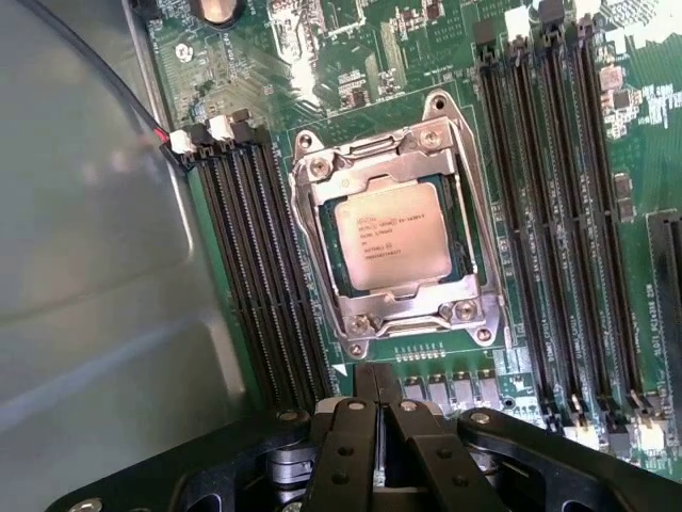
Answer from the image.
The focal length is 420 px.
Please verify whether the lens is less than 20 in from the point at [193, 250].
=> Yes.
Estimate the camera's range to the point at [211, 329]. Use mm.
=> 205 mm.
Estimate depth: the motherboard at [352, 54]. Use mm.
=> 168 mm.
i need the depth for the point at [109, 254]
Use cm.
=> 15.4 cm.
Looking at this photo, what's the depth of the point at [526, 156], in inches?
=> 6.1 in.
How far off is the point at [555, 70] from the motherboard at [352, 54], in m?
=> 0.076 m.
